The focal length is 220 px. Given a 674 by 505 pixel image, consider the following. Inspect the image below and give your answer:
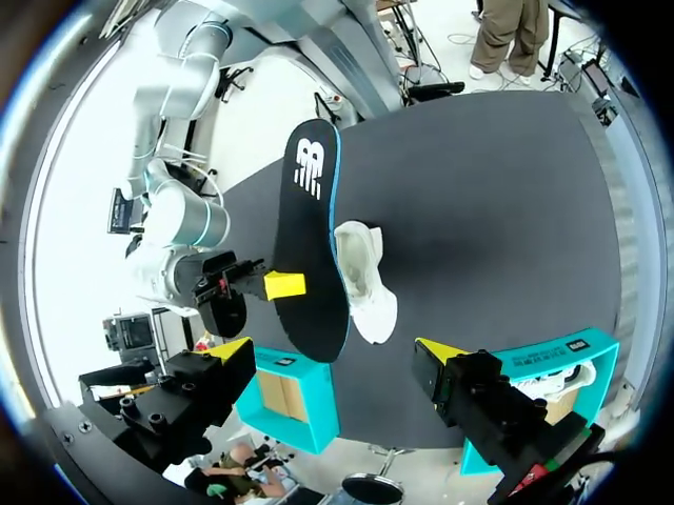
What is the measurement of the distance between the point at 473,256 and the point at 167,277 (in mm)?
567

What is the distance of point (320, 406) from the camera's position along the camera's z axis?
0.53 m

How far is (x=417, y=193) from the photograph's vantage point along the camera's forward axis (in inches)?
19.15

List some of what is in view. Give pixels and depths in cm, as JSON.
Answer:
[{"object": "table", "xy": [504, 210], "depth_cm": 38.3}, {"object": "insole", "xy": [311, 231], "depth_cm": 20.5}, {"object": "white shoe", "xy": [364, 279], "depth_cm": 43.9}]

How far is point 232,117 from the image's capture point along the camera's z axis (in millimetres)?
2211

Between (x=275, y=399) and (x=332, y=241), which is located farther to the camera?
(x=275, y=399)

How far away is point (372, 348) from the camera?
53.9 cm

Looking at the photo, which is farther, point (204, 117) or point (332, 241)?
point (204, 117)

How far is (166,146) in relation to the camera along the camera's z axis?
83.80 inches

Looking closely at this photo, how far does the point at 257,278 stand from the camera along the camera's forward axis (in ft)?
0.71

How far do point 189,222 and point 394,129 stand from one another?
532 mm

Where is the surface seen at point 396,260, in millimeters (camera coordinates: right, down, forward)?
(144, 6, 512)

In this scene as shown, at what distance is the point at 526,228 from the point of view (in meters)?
0.36

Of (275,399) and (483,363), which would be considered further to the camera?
(275,399)

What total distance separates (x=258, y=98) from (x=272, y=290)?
2.69m

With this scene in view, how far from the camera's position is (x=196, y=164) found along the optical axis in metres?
2.55

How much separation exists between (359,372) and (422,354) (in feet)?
1.77

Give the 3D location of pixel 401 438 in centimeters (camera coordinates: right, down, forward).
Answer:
(19.8, 53.9, 47.9)
